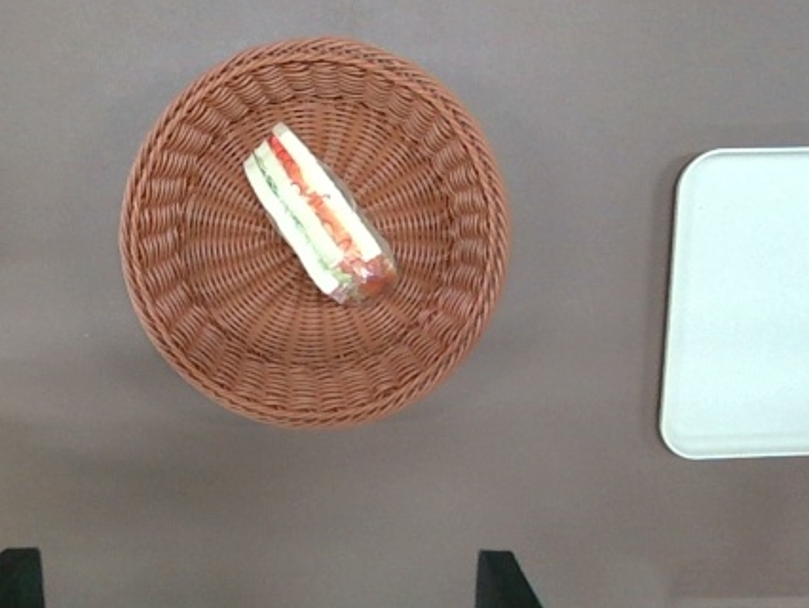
the cream tray or the sandwich nearer to camera
The sandwich.
Edge to edge, how wide is the sandwich? Give it in inches. Roughly is fine.
About 2 in, judging by the image.
narrower than 30 in, the round reddish-brown wicker basket?
Yep.
How far does the round reddish-brown wicker basket lie from the point of view of this shot? Give it in inches. Roughly is fine.
Looks like 23 in.
